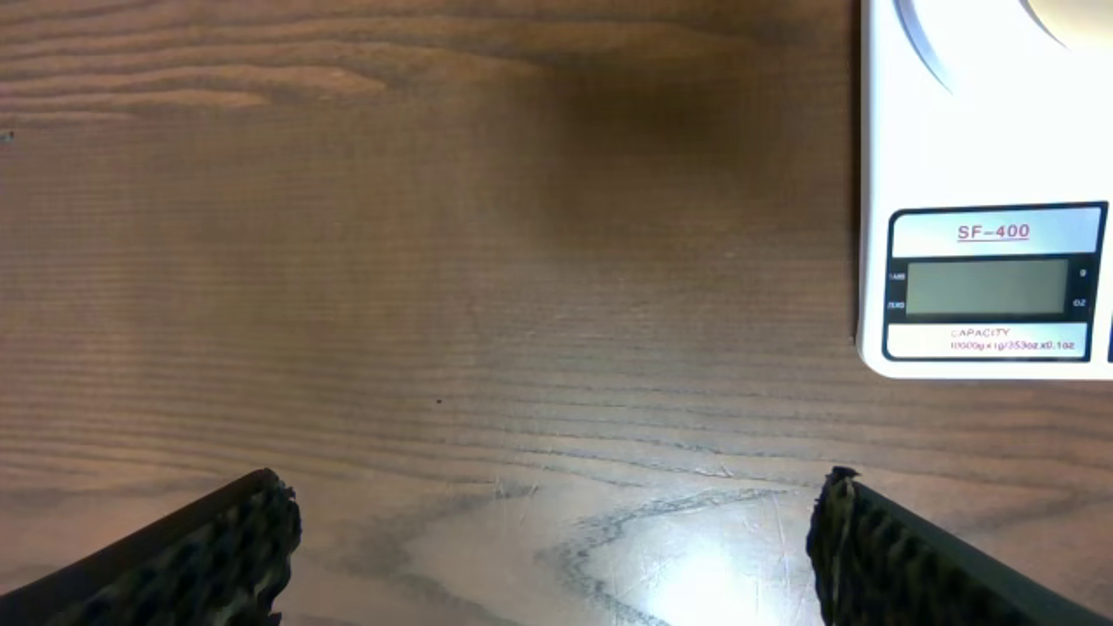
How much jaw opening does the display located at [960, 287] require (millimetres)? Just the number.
18
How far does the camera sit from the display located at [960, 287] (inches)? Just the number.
7.8
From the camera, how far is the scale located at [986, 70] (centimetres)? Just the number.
18.4
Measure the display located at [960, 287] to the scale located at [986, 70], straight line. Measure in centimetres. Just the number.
7.2
